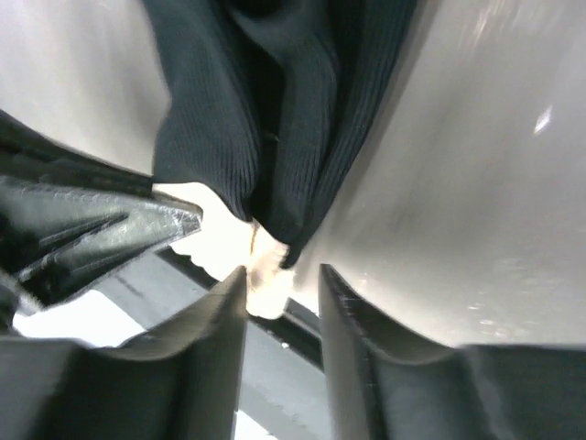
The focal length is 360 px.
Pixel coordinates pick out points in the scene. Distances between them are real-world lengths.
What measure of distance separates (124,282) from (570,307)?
30.0 cm

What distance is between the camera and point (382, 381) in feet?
0.178

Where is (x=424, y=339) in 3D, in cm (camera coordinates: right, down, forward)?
(2.9, 2.5, 7.8)

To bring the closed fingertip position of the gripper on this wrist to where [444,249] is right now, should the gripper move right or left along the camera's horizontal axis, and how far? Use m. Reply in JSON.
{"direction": "right", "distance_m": 0.059}

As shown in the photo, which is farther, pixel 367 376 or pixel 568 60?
pixel 568 60

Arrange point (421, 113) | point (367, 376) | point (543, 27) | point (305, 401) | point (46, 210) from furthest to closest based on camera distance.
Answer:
point (305, 401) > point (46, 210) > point (421, 113) > point (543, 27) > point (367, 376)

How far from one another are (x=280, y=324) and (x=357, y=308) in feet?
0.424

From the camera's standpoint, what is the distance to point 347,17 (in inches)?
4.13

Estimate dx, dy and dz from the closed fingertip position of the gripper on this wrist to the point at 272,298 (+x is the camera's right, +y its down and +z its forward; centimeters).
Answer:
(-0.6, 1.4, 1.6)

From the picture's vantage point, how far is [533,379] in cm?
3.2

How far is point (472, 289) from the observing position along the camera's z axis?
0.130 metres

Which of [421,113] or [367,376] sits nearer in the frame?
[367,376]

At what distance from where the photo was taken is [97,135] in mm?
226

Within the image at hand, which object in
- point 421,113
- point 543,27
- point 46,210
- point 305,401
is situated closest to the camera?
point 543,27

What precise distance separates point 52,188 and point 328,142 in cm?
10.3

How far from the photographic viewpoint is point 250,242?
0.157 meters

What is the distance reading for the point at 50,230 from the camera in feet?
0.483

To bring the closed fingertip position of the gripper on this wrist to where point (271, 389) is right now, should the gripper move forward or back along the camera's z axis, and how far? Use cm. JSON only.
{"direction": "forward", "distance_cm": 9.7}

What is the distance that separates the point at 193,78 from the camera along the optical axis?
0.137 meters

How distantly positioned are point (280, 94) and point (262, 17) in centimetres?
2.5

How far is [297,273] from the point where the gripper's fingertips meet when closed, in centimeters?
3.4

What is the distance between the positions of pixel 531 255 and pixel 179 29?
0.474 feet

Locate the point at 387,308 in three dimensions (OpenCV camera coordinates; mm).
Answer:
(42, 38, 158)

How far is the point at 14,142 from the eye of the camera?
0.449ft

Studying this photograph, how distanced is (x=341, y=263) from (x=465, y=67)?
0.091m

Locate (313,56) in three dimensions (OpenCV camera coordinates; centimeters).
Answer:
(0.6, -5.1, 10.9)

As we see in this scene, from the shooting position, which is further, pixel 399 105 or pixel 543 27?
pixel 399 105
